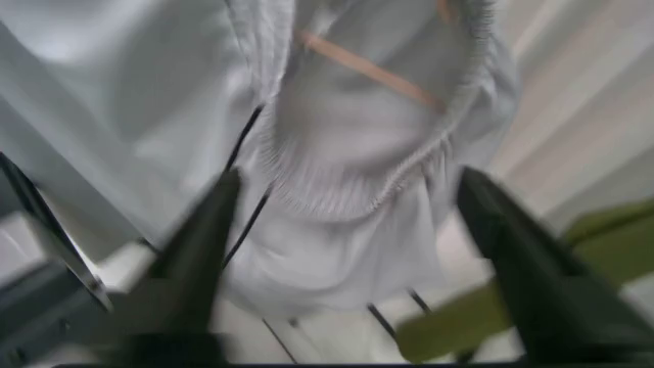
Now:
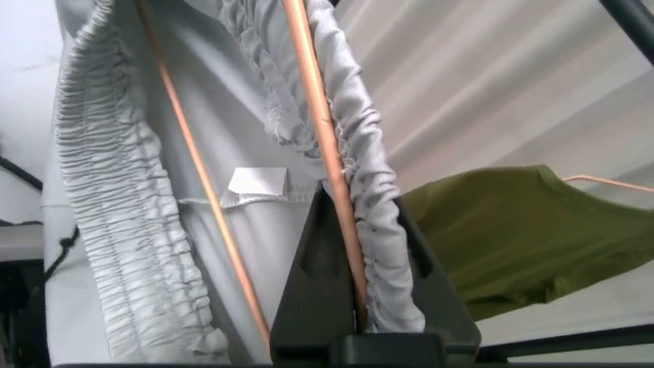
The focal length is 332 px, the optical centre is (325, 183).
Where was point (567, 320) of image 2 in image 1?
out of view
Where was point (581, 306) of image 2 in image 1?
out of view
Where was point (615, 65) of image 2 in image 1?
out of view
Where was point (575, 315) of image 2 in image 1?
out of view
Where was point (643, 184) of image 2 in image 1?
out of view
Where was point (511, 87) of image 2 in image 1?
out of view
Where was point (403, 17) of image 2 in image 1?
out of view
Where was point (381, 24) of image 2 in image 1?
out of view
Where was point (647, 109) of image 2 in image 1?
out of view
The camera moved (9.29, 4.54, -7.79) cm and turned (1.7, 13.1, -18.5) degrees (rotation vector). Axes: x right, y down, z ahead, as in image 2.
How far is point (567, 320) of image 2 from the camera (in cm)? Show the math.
In image 1: out of view, so can't triangulate
Depth ≈ 104.2 cm
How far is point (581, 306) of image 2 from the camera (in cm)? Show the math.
In image 1: out of view, so can't triangulate
Depth ≈ 100.6 cm
